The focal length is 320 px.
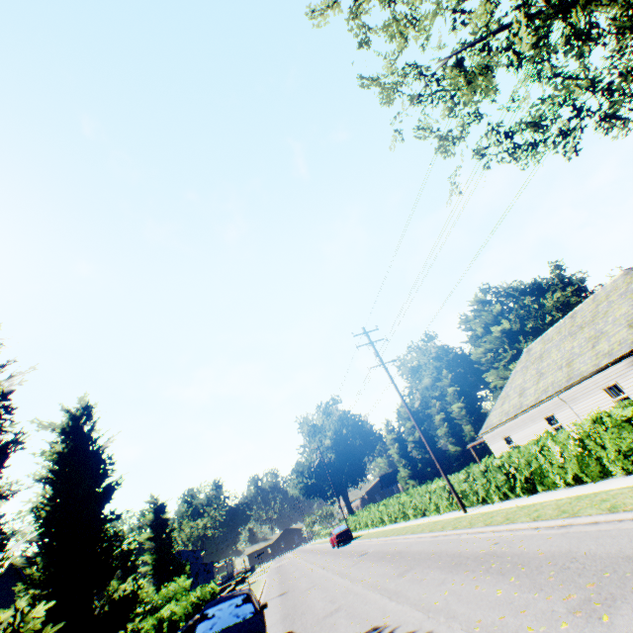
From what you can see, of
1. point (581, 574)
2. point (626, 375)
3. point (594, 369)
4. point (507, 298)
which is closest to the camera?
point (581, 574)

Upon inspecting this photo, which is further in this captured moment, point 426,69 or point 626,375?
point 626,375

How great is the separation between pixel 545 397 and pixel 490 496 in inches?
395

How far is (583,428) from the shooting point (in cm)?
1034

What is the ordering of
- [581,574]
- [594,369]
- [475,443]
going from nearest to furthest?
[581,574]
[594,369]
[475,443]

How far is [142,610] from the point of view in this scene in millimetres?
22469

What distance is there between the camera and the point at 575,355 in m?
20.5

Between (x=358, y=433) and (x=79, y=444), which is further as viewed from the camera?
(x=358, y=433)

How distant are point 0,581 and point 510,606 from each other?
46.8 meters

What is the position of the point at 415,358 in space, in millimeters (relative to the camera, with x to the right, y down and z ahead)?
(21317, 9015, 67875)

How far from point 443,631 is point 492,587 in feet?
5.08

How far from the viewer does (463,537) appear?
1183cm

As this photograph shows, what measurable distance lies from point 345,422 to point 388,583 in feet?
209

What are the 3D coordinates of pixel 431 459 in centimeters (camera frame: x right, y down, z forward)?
(1804, 2238, 4956)

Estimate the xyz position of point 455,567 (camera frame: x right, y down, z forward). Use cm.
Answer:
(386, 696, 879)

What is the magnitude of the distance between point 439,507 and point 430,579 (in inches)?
519

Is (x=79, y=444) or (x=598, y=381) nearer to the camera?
(x=79, y=444)

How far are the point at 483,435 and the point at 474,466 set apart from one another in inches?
541

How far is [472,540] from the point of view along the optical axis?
35.5 feet

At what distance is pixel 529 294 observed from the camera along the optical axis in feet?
246

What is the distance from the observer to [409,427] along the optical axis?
174 ft

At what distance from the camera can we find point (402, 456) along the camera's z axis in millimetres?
49656

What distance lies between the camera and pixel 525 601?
5.30 metres
